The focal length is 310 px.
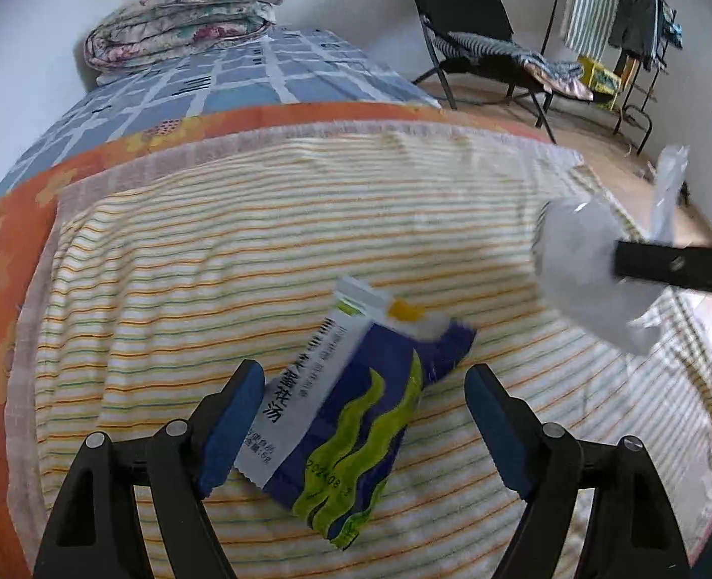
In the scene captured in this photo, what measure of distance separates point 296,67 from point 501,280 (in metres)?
0.648

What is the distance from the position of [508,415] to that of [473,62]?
1003mm

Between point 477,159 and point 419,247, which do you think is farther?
point 477,159

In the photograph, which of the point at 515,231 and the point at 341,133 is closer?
the point at 515,231

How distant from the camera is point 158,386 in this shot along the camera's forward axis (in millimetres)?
118

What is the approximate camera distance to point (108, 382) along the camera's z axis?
112 millimetres

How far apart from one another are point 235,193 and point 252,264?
0.224 ft

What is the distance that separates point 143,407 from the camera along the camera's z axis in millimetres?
111

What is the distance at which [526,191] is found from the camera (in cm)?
24.8

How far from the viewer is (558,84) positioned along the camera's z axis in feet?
2.070

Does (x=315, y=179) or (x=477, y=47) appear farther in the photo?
(x=477, y=47)

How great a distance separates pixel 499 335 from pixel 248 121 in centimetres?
32.8

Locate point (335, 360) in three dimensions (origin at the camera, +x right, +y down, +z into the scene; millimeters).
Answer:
(-8, 27, 115)

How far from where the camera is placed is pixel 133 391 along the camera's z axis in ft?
0.372

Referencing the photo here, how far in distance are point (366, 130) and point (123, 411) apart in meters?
0.289

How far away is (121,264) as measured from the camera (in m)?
0.152

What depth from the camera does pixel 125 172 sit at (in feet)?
0.672

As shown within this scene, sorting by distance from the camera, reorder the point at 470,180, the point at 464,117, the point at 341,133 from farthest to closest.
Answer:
the point at 464,117
the point at 341,133
the point at 470,180

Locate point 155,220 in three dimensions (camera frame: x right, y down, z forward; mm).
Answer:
(-137, -46, 176)

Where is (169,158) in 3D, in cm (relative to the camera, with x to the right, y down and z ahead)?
(-16.3, -11.3, 21.9)

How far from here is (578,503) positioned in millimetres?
99

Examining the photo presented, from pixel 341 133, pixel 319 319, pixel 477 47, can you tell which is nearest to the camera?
pixel 319 319
